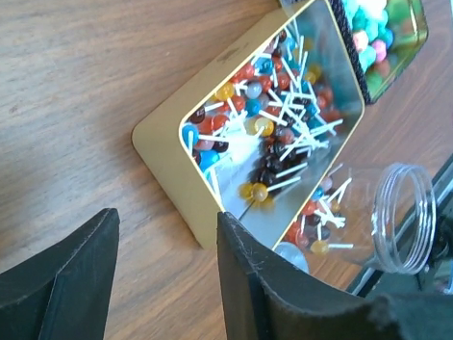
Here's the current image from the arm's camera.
Q1. How far is the fingertip position from the gold tin at pixel (157, 136)? (in mm) Number only.
A1. 81

